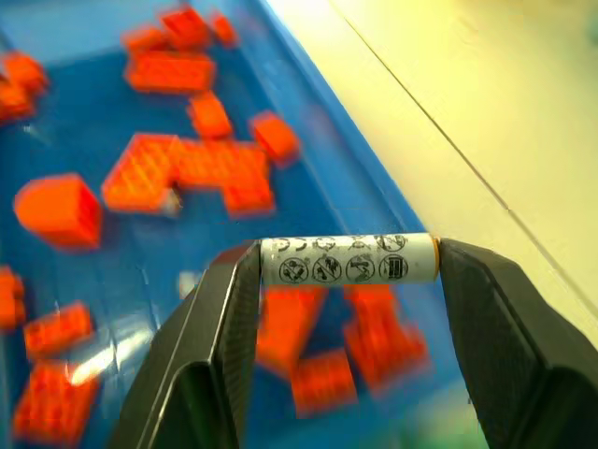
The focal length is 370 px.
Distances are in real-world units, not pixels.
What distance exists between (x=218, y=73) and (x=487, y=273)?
27.8 cm

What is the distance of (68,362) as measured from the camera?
0.19 m

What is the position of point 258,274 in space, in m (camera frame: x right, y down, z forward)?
(-0.009, 0.013, 0.095)

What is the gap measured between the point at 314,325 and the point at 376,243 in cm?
10.2

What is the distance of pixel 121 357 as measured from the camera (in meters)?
0.19

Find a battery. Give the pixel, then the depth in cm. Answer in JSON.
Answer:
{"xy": [348, 258], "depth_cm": 9.8}

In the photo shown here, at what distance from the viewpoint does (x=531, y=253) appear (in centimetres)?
24.2

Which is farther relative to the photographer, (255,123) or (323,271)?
(255,123)

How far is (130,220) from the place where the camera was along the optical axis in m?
0.23

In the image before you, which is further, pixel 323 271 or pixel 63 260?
pixel 63 260

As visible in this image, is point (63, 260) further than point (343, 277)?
Yes

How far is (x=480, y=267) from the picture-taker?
75mm

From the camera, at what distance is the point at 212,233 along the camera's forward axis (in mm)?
227

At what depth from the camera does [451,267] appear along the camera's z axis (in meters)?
0.09

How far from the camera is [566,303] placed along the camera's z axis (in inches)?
8.86

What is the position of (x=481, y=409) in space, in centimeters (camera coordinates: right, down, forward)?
(3.7, 3.7, 7.2)

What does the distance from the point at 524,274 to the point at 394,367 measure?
122 millimetres

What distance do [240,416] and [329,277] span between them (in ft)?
0.14
